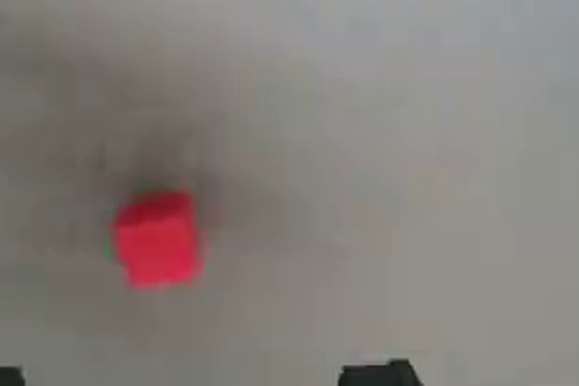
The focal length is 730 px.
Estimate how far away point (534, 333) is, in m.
0.401
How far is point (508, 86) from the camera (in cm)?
36.6
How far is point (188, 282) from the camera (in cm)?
39.8
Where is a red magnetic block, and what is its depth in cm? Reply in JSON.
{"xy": [157, 224], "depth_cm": 35.3}
